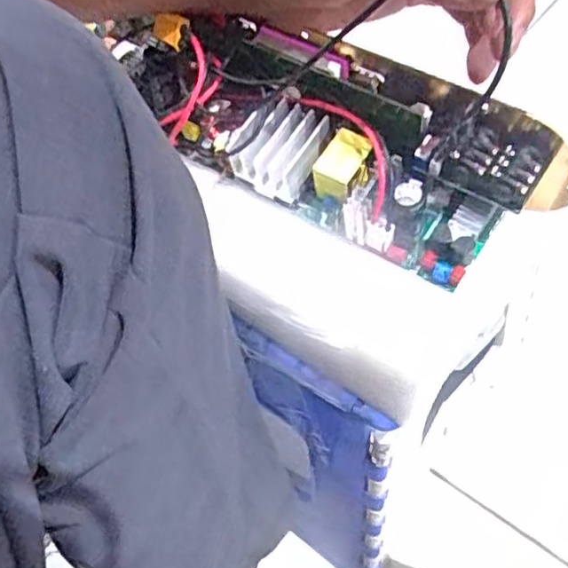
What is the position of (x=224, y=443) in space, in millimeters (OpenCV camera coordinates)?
(-27, 72, 287)

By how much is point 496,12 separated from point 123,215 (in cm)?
16.2

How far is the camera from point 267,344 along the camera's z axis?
1.224 ft

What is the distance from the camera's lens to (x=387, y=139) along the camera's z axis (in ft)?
1.052

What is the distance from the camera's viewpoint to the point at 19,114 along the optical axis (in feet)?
0.566

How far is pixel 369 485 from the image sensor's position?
1.349ft

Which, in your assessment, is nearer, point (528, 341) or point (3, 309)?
point (3, 309)

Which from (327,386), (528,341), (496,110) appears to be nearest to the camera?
(496,110)

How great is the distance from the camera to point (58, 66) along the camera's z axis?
18.3 centimetres

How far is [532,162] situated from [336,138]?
9.6 centimetres

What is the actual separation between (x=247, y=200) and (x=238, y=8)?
0.319ft

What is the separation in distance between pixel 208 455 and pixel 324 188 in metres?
0.147

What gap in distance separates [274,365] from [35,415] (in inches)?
7.58

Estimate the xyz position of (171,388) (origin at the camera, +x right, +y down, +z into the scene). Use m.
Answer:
(-0.041, 0.038, 0.235)

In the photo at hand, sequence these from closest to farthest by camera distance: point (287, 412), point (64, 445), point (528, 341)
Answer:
point (64, 445), point (287, 412), point (528, 341)

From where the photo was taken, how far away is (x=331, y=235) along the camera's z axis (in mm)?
344

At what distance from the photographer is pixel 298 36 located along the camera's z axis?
33.5 cm

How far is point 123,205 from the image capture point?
0.200m

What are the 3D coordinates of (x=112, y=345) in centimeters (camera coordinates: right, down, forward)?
(-5.3, 1.9, 20.0)

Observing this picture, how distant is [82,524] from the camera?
23.7 cm

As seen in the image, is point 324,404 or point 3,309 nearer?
point 3,309

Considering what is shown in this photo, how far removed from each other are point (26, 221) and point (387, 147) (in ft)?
0.646
